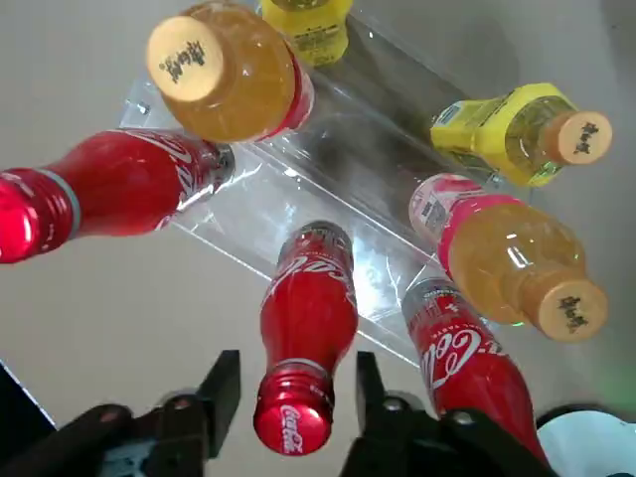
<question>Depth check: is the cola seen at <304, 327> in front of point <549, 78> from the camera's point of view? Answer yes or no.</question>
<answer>Yes</answer>
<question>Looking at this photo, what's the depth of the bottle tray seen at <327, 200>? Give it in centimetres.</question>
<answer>29.8 cm</answer>
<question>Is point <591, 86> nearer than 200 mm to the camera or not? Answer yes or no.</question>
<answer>No</answer>
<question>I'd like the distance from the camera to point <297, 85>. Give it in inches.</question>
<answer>8.4 in</answer>
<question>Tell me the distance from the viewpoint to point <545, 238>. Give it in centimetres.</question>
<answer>19.9 cm</answer>
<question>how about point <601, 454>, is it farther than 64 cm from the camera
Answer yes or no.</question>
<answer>No</answer>
